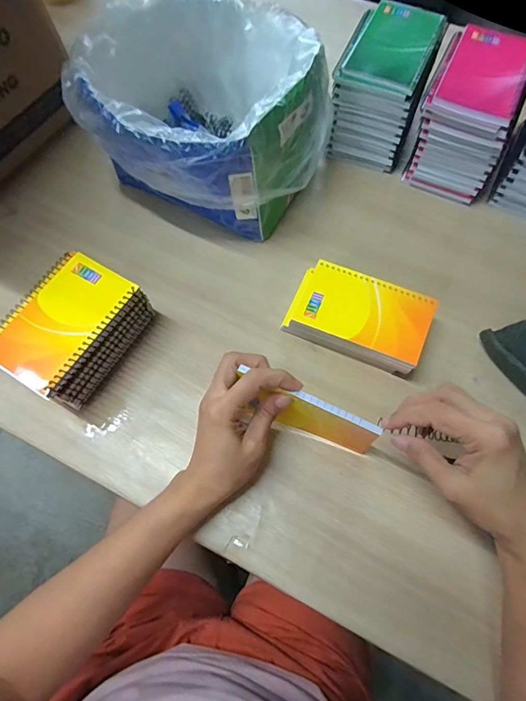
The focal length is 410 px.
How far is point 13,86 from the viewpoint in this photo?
0.511m

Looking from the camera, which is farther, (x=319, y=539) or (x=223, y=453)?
(x=319, y=539)

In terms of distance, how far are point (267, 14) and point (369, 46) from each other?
11.9cm

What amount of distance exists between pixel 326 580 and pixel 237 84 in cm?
56.9

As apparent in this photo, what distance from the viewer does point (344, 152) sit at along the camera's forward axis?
1.793ft

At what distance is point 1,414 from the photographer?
1.418 ft

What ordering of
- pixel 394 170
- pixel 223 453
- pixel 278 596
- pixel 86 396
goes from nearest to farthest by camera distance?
pixel 223 453 → pixel 86 396 → pixel 278 596 → pixel 394 170

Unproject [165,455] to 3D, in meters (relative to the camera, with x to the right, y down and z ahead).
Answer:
(-0.097, 0.104, 0.404)

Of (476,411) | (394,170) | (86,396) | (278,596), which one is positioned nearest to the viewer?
(476,411)

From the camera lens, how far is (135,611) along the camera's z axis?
1.575 ft

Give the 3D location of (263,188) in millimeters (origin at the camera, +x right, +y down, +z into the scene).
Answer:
(0, -169, 432)

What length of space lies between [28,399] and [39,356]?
86mm

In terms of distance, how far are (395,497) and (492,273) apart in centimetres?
29.0

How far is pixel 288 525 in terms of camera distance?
370 millimetres

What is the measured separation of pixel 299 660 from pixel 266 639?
43mm

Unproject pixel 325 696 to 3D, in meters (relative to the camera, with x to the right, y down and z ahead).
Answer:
(0.064, 0.356, 0.411)

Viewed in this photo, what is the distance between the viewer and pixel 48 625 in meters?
0.308

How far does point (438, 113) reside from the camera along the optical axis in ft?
1.460

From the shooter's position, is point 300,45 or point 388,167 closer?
point 300,45

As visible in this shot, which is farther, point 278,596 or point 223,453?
point 278,596

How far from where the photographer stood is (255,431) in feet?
1.116

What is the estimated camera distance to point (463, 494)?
280 millimetres

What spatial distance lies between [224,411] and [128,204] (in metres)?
0.363
